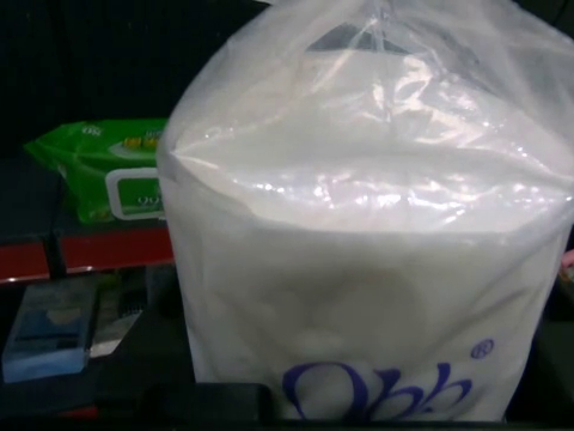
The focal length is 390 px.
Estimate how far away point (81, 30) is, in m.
0.515
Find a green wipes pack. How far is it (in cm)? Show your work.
Location: (101, 153)
Edge pixels: (95, 122), (100, 220)
Apparent size = √((100 - 95)² + (220 - 122)²) = 98 px
Real size ≈ 9.5 cm
Depth = focal length · real size / apparent size = 390 · 9.5 / 98 = 37.8 cm
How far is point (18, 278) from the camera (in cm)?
38.7
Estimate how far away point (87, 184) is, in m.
0.360
